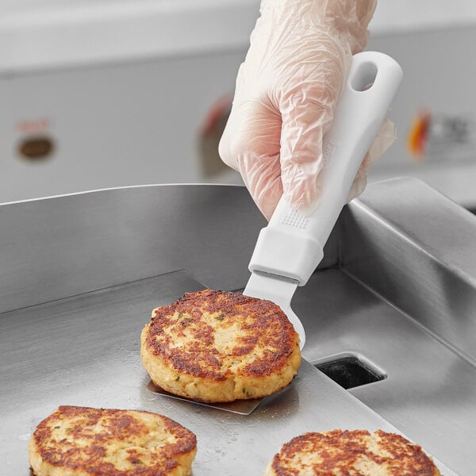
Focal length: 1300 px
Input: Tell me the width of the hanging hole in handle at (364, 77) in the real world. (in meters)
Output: 0.012 m
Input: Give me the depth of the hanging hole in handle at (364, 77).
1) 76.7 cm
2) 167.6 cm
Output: 1
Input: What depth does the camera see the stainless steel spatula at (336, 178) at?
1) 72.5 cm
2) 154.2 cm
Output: 1
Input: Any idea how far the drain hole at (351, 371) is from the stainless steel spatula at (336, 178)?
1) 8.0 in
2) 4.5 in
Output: 2
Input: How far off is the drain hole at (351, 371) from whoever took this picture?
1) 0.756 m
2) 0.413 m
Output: 1
